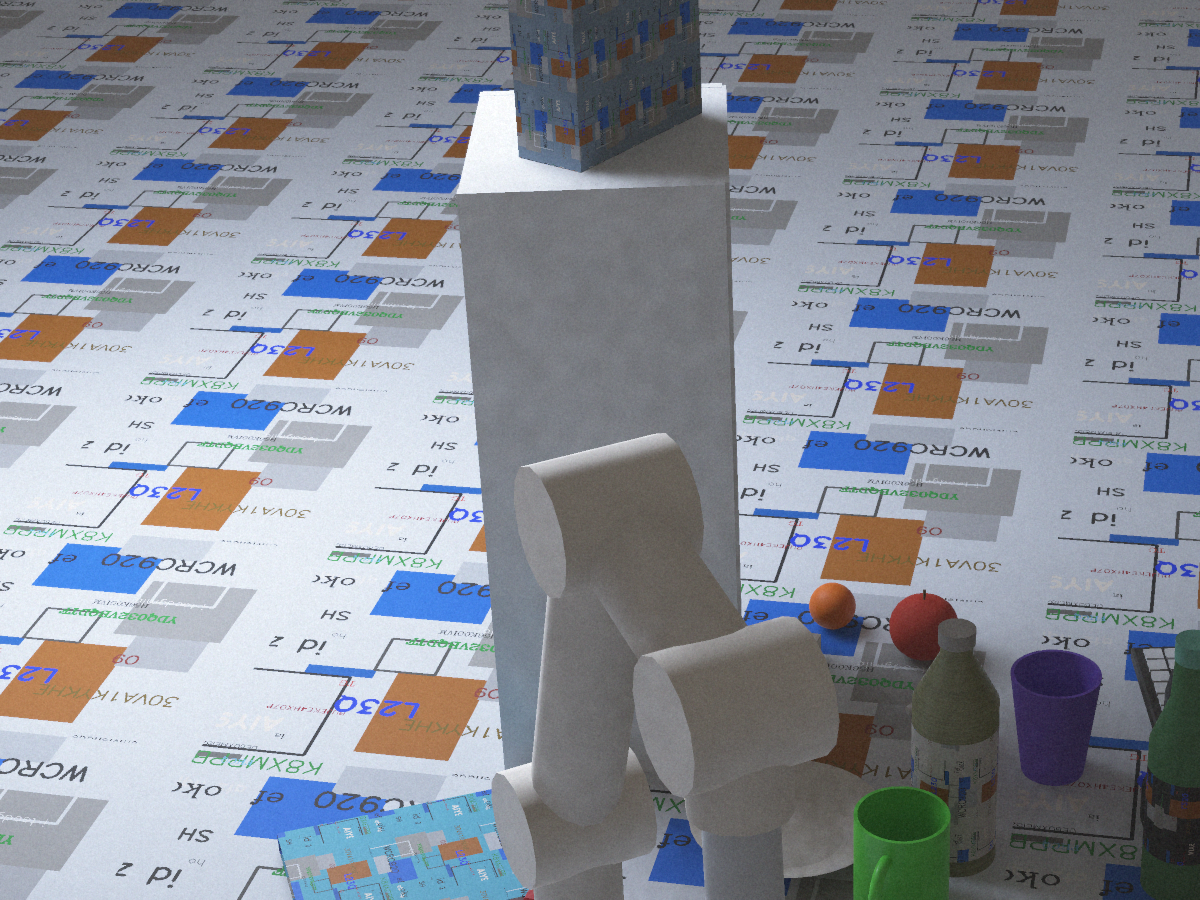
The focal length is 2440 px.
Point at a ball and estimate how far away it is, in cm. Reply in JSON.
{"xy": [832, 605], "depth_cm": 231.0}
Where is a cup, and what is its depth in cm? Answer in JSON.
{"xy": [1054, 713], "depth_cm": 205.0}
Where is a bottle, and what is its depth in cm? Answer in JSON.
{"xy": [959, 745], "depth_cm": 193.0}
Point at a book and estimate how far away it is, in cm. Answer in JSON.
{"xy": [403, 855], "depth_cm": 202.4}
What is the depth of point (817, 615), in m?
2.319
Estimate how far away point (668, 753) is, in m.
1.444
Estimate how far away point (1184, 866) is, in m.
1.925
